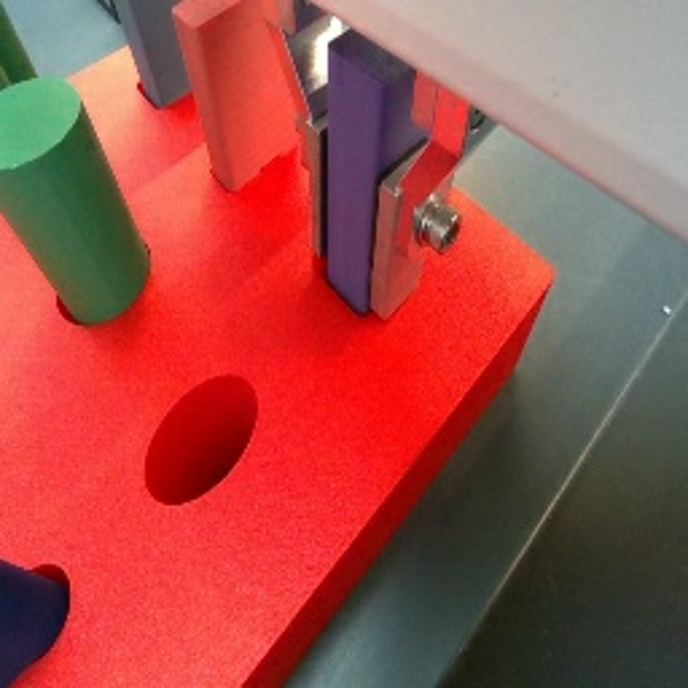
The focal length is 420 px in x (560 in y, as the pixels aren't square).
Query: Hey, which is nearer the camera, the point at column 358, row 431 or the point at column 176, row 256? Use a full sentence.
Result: Of the point at column 176, row 256 and the point at column 358, row 431, the one nearer the lens is the point at column 358, row 431.
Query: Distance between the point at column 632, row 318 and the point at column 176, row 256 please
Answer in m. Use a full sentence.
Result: The direct distance between the point at column 632, row 318 and the point at column 176, row 256 works out to 0.206 m.
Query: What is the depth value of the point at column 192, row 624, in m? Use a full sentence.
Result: In this image, the depth of the point at column 192, row 624 is roughly 0.107 m.
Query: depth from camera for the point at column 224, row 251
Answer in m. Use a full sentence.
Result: Relative to the camera, the point at column 224, row 251 sits at a depth of 0.160 m.
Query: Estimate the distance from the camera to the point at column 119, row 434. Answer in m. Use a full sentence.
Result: The point at column 119, row 434 appears at a camera distance of 0.130 m.
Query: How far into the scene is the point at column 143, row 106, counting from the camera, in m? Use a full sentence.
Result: The range from the camera to the point at column 143, row 106 is 0.205 m.
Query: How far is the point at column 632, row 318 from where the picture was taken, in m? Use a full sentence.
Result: The range from the camera to the point at column 632, row 318 is 0.197 m.
